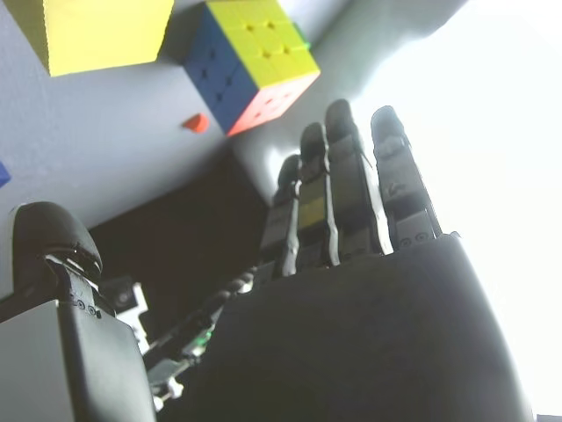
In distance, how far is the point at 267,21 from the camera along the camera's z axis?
0.975ft

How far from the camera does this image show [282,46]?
0.987ft

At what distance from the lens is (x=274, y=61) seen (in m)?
0.288

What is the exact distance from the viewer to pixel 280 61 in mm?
293

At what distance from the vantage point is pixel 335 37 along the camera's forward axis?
47.1 centimetres

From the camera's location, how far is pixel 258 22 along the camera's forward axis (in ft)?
0.949

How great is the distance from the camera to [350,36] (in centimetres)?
45.9

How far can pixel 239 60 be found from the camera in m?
0.267
